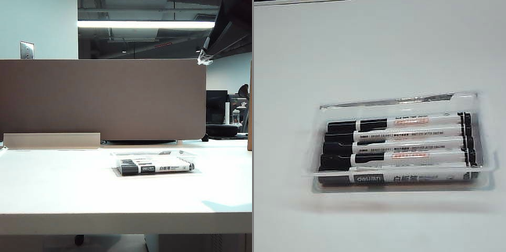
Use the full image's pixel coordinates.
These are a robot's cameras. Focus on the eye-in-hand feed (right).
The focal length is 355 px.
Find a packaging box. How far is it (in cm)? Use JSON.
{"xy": [482, 169], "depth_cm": 30.5}
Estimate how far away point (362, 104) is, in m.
0.382
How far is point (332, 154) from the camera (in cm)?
35.7
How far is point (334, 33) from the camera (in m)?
0.537
